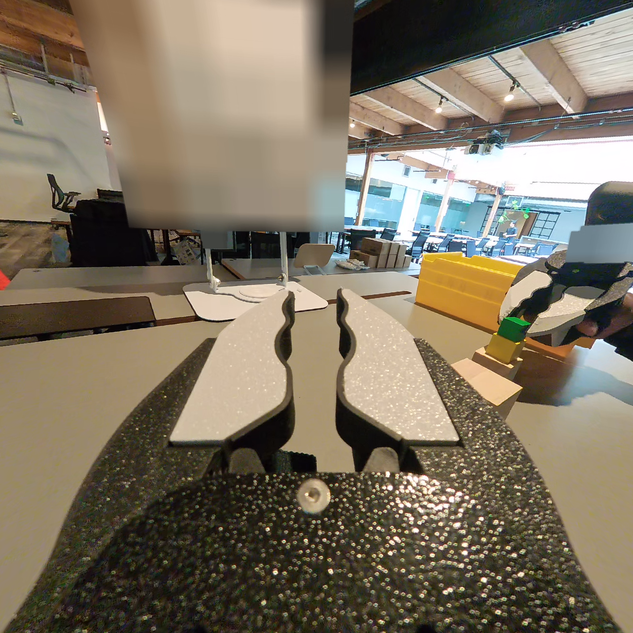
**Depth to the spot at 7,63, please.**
13.9 ft

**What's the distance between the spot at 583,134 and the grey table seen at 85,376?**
23.4 ft

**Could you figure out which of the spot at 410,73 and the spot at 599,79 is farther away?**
The spot at 599,79

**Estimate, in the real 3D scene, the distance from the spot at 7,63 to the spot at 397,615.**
25.1 ft

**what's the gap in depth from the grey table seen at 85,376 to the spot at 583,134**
14.0 ft

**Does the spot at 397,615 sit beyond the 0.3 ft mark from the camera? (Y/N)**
N

